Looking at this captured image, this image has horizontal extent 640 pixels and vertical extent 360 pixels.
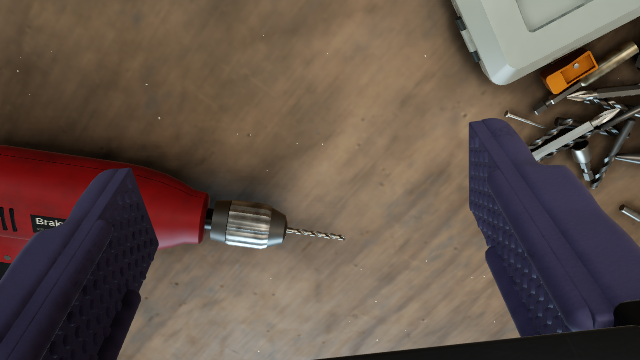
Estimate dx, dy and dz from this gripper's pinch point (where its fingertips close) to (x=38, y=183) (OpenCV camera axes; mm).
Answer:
(-186, 0, 201)

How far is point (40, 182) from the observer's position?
1.164ft

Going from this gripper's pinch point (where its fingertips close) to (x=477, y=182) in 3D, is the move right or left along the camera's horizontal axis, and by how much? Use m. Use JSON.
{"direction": "right", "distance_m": 0.046}

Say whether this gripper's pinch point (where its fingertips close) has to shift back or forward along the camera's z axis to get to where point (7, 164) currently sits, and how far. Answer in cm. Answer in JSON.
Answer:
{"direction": "forward", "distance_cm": 20.5}

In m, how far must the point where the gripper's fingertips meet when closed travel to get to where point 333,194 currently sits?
0.269

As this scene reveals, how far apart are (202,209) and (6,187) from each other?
0.424ft

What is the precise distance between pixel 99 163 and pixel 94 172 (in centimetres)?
1.2

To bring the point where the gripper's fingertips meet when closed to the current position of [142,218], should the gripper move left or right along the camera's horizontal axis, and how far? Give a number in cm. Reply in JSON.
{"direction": "left", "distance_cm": 4.7}

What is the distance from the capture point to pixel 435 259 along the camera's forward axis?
17.91 inches

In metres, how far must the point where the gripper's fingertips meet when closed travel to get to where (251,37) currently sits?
0.232

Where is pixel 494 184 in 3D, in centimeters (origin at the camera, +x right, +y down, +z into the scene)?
(3.9, 0.1, 11.7)

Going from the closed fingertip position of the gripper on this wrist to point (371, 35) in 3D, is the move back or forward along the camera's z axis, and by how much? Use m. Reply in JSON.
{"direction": "forward", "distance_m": 0.205}

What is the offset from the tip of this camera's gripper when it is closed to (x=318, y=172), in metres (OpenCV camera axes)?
(0.003, -0.008, 0.258)

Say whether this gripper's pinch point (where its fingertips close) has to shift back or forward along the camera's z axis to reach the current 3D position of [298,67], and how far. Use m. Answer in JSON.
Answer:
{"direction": "forward", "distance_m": 0.216}

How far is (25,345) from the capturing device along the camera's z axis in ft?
0.302

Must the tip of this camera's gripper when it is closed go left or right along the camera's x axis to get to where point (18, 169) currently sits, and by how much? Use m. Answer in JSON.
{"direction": "left", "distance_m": 0.201}

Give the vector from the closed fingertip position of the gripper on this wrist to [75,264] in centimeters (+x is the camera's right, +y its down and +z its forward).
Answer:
(-4.7, 1.6, -4.2)

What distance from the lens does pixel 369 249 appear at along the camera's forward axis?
17.68 inches

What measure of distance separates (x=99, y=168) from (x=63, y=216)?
41mm

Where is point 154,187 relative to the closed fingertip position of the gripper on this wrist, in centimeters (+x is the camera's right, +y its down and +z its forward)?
(-11.2, 0.3, 21.7)
